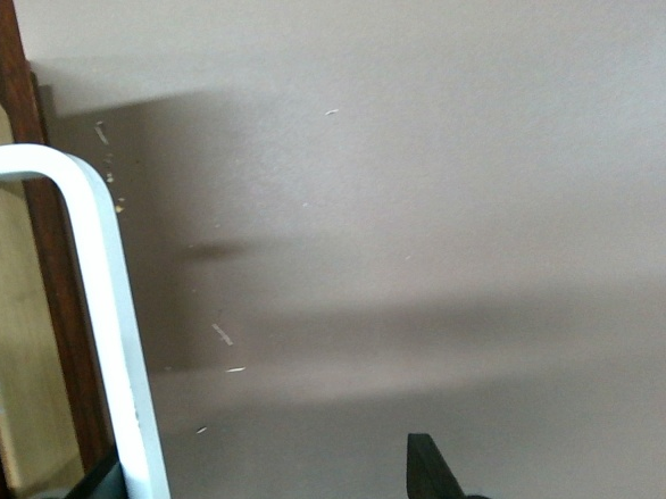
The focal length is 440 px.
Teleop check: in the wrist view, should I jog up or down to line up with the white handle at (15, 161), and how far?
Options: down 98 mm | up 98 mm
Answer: up 98 mm
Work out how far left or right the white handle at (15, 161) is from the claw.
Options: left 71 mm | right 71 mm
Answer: left 71 mm
